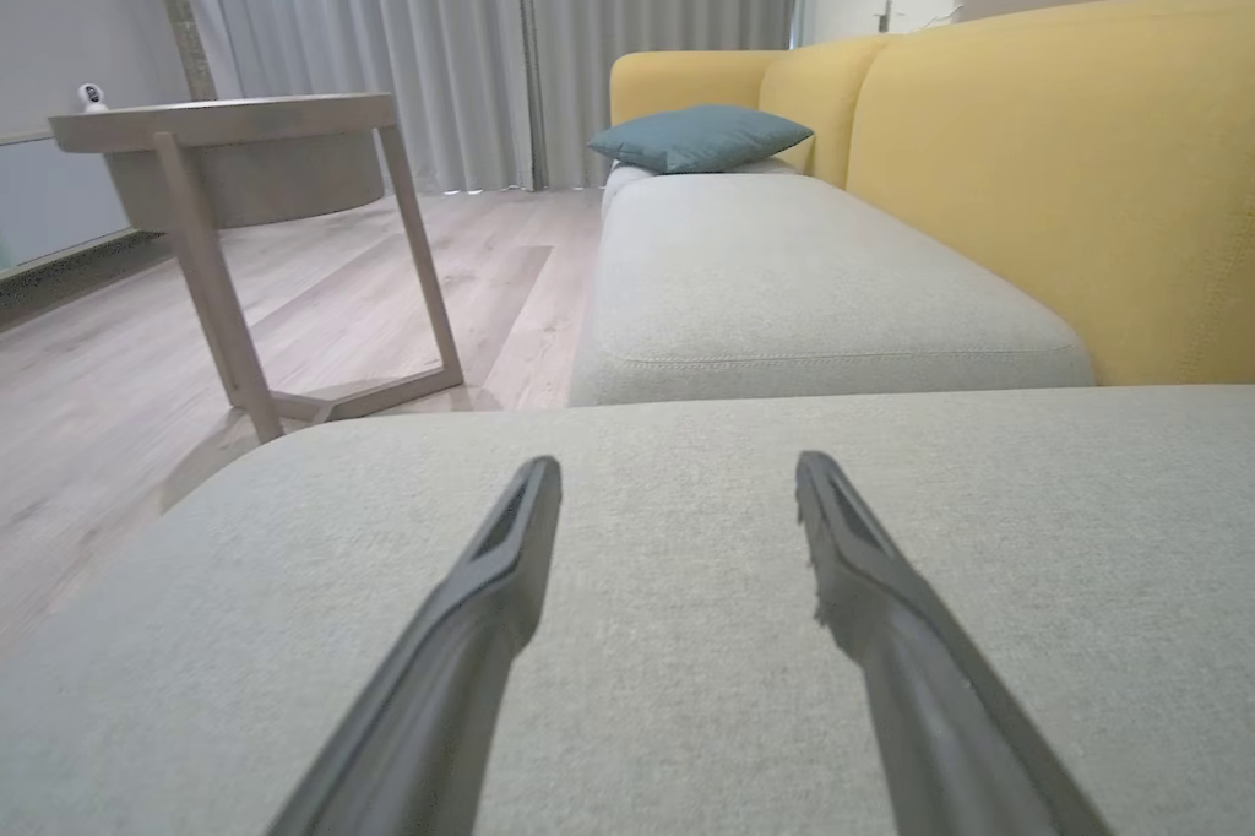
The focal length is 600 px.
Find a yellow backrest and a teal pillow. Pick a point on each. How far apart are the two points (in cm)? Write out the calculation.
Yellow backrest: at (1179, 151), depth ≈ 55.9 cm
Teal pillow: at (705, 139), depth ≈ 157.3 cm
Gap across the image ≈ 63.3 cm
Depth gap = 157.3 − 55.9 = 101.4 cm
Straight-line distance = √(gap across the image² + depth gap²) = √(63.3² + 101.4²) = 119.5 cm
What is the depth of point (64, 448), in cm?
108.5
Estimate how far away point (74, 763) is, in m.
0.21
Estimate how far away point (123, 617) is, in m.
0.27
